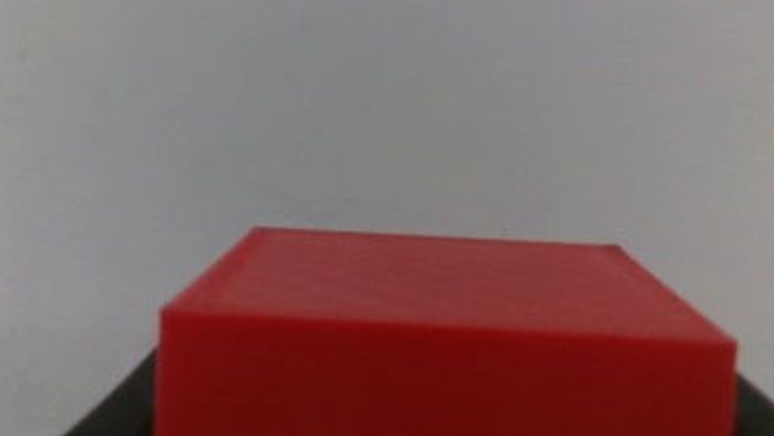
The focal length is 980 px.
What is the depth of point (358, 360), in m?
0.094
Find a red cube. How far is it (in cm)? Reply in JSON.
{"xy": [430, 389], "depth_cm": 9.5}
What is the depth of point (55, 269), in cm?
27.0
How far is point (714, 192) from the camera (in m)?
0.246
